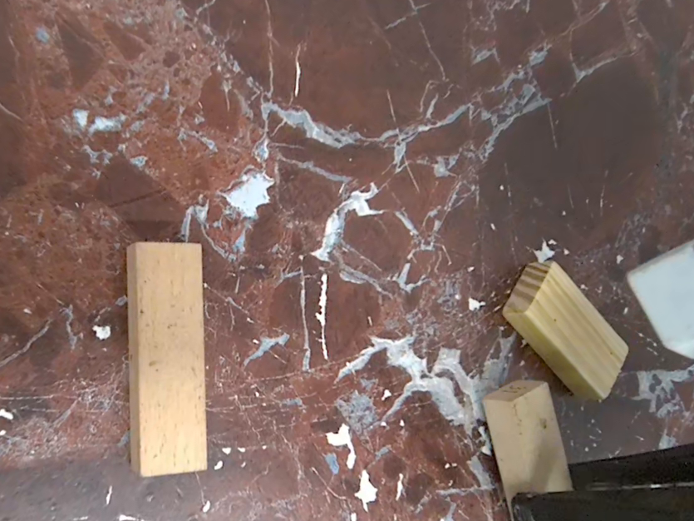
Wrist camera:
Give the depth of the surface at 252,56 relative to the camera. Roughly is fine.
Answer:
23 cm.
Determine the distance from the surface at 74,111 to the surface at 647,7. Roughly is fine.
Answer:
32 cm.
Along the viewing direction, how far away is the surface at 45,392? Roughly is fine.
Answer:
17 cm.
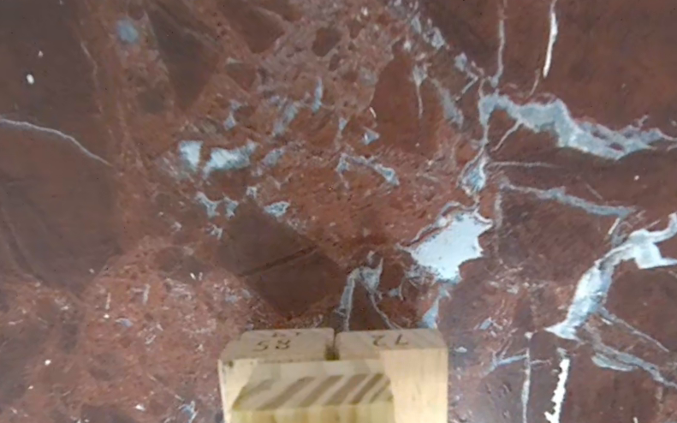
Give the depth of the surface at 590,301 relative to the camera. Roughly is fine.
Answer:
15 cm.
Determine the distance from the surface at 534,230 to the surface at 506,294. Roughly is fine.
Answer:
2 cm.
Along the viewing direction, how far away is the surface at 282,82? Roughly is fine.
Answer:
15 cm.
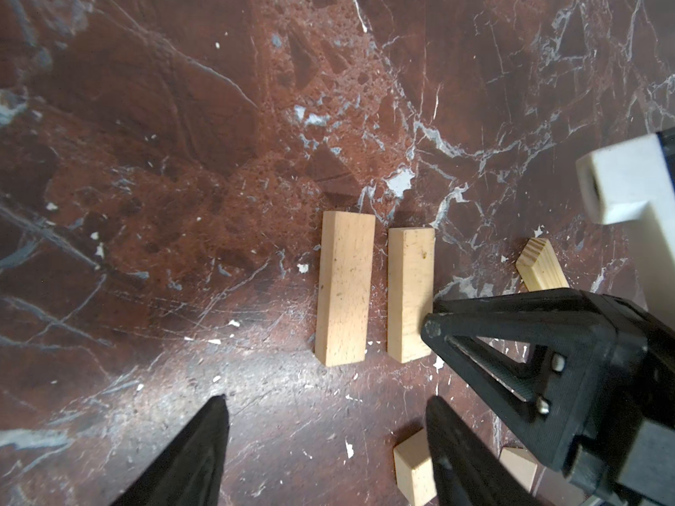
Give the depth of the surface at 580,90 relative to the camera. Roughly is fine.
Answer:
26 cm.
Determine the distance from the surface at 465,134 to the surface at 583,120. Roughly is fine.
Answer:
16 cm.
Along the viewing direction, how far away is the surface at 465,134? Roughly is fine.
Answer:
20 cm.
